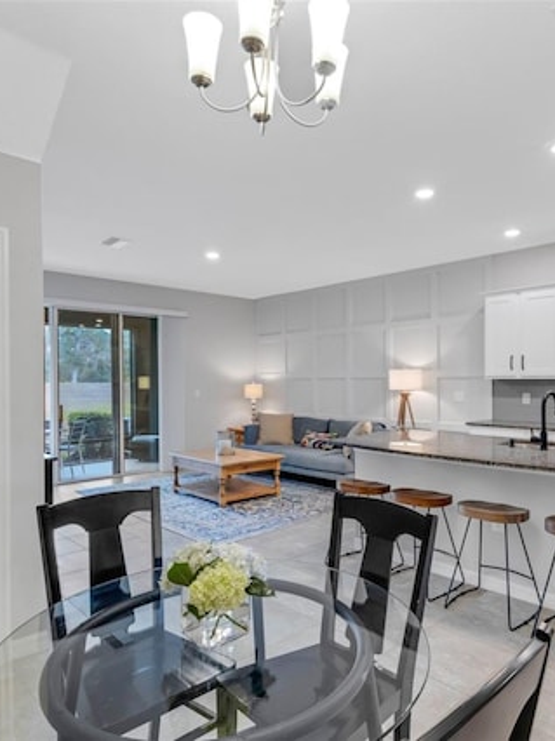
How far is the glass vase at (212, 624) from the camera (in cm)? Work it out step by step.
Edges: (183, 630), (250, 623)
Physical size ≈ 20.8 cm
Apparent size = √((250 - 183)² + (630 - 623)²) = 67 px
Focal length ≈ 510 px
Distance from the camera = focal length · physical size / apparent size = 510 · 20.8 / 67 = 158.3 cm
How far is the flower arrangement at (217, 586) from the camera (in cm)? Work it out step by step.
Edges: (163, 582), (267, 582)
Physical size ≈ 30.1 cm
Apparent size = 267 - 163 = 104 px
Distance from the camera = focal length · physical size / apparent size = 510 · 30.1 / 104 = 147.6 cm
